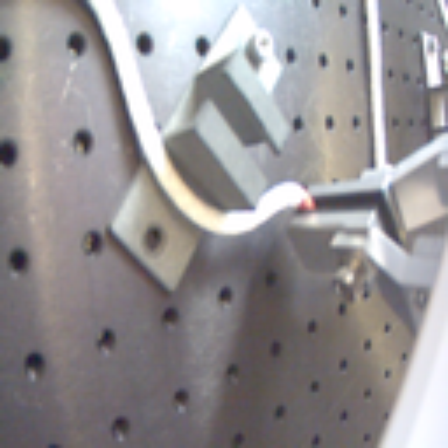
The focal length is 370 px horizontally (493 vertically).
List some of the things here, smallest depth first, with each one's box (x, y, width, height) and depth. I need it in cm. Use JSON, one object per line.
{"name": "white cable", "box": [84, 0, 228, 234], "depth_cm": 10.7}
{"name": "gray metal bracket", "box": [112, 7, 178, 283], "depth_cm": 11.6}
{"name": "metal screw", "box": [248, 28, 25, 38], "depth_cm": 13.7}
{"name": "gray metal bracket", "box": [420, 32, 28, 104], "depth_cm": 25.7}

